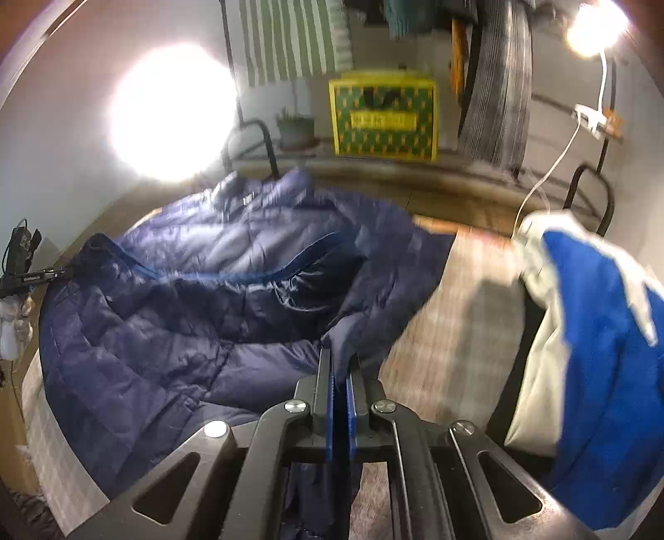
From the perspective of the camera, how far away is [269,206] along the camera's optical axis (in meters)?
0.346

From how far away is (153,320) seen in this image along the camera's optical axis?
200mm

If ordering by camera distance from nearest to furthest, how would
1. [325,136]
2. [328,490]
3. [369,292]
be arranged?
1. [328,490]
2. [369,292]
3. [325,136]

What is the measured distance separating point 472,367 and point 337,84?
2.635 ft

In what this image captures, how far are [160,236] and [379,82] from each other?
2.266ft

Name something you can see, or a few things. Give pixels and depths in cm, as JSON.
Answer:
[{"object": "yellow crate", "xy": [383, 116], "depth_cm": 63.2}, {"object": "jacket", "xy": [186, 299], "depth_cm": 20.1}]

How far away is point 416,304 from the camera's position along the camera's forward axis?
21.0 cm

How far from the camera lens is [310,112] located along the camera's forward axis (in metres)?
0.795

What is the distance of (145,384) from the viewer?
0.154 m

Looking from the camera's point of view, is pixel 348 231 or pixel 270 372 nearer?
pixel 270 372

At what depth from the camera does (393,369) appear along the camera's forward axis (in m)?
0.191

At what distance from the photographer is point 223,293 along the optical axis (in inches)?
8.05

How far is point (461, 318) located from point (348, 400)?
0.571ft

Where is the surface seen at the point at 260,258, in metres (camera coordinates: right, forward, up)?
(-0.074, 0.248, 0.028)

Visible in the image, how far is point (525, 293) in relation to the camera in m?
0.222

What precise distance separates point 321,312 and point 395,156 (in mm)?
709

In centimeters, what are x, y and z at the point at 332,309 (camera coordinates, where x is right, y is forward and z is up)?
(-0.2, 19.5, -1.8)

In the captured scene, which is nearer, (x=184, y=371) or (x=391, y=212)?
(x=184, y=371)
